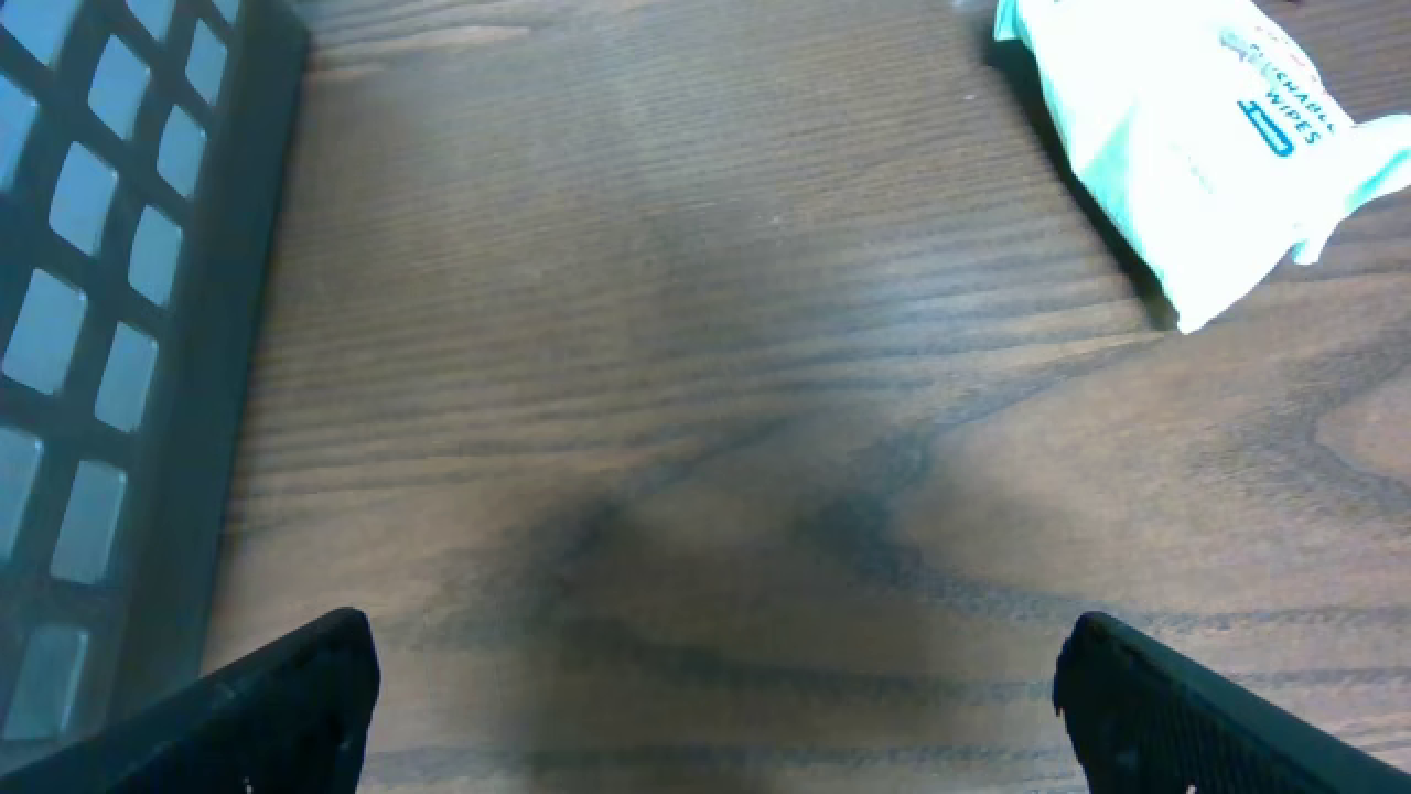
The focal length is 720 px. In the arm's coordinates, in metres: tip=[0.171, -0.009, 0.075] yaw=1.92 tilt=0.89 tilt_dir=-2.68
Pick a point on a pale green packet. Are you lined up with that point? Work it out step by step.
Pale green packet: at (1226, 164)
Spot straight below the gripper: (755, 682)
Gap right in the picture ≈ 0.128 m
Gap up in the picture ≈ 0.123 m
Picture right, in the arm's axes = (cos(yaw), sin(yaw)) = (cos(1.92), sin(1.92)) = (-0.342, 0.940)
Picture up, in the arm's axes = (-sin(yaw), cos(yaw)) = (-0.940, -0.342)
Move = gap right · picture right + gap up · picture up = 0.128 · (-0.342, 0.940) + 0.123 · (-0.940, -0.342) = (-0.159, 0.078) m
Goal = tip + move = (0.171, -0.009) + (-0.159, 0.078) = (0.012, 0.069) m
Length of the move = √((-0.159)² + 0.078²) = 0.177 m
Lined up (within 0.02 m)? 0.177 ≥ 0.02, so no
